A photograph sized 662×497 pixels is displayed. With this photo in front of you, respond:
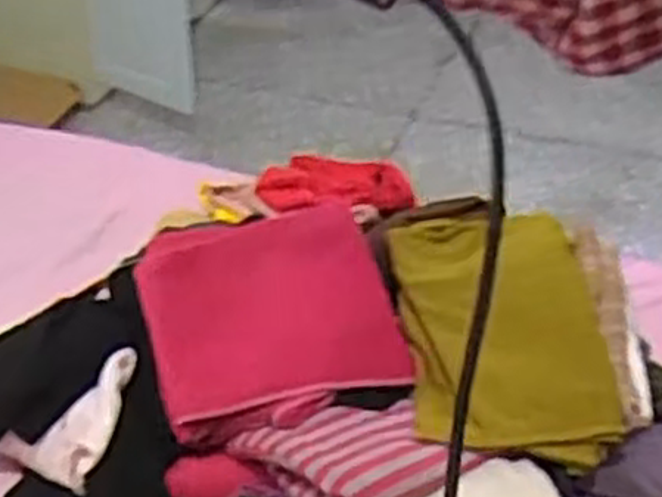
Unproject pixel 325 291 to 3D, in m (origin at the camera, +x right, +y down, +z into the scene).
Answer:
(-0.006, 0.040, 0.977)

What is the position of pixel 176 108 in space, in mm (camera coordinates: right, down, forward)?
(-382, -345, 2545)

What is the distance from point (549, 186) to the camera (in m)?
2.401

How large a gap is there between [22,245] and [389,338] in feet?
1.780

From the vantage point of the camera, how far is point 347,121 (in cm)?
264.2

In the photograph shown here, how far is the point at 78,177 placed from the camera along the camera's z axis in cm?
138.4

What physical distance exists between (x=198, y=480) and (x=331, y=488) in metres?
0.161

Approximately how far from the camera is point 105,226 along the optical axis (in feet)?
4.344

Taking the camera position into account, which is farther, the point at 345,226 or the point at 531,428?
the point at 345,226

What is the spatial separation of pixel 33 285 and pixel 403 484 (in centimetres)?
60.3

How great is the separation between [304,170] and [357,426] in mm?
399

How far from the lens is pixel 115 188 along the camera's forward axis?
4.564 feet

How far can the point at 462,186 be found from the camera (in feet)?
8.345

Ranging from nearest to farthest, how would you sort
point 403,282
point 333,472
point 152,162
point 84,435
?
point 333,472, point 84,435, point 403,282, point 152,162

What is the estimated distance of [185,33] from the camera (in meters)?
2.685

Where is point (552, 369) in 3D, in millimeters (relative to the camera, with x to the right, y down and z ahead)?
(184, 101, 904)

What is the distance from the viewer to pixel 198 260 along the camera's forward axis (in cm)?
97.0

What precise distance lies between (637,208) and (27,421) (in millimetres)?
1660

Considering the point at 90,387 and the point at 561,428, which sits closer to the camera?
the point at 561,428

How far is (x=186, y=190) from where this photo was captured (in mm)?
1411

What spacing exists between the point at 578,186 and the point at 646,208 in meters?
0.153

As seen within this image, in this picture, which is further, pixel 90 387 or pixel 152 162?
pixel 152 162

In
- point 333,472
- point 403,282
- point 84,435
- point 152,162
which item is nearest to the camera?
point 333,472
